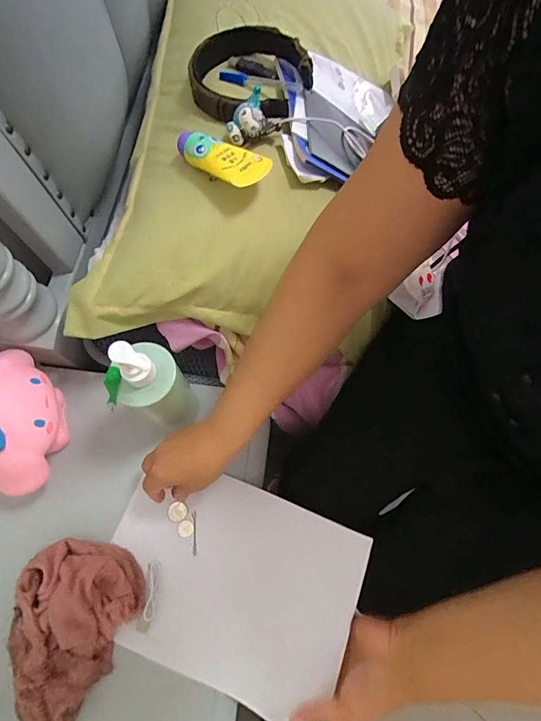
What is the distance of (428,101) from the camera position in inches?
8.56

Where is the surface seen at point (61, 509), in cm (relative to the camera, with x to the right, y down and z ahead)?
(-26.4, 18.7, 48.2)

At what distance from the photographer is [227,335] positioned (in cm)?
47.9

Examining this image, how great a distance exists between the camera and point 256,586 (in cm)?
45.8

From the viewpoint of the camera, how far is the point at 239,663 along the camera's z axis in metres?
0.42

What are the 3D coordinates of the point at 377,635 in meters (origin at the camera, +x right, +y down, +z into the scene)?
(0.104, 0.265, 0.369)

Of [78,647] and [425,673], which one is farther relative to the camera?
[78,647]

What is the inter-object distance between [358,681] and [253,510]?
199 mm

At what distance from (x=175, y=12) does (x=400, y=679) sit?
35.29 inches

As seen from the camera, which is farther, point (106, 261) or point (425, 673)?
point (106, 261)

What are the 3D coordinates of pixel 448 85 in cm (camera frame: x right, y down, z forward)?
(9.5, -14.7, 20.5)

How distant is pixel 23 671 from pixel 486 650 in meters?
0.45

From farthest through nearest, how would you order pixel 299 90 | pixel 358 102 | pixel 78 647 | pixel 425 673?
pixel 358 102, pixel 299 90, pixel 78 647, pixel 425 673

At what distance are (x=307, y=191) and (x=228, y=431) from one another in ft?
0.96

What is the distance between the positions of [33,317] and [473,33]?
19.76 inches

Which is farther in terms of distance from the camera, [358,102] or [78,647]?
[358,102]

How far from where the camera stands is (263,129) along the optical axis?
0.44 metres

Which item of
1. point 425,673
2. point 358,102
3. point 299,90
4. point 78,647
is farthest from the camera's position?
point 358,102

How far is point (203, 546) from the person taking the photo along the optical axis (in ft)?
1.53

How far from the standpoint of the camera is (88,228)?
1.832 feet

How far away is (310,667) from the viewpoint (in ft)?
1.36

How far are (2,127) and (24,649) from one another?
552mm

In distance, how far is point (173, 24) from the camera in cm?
58.0
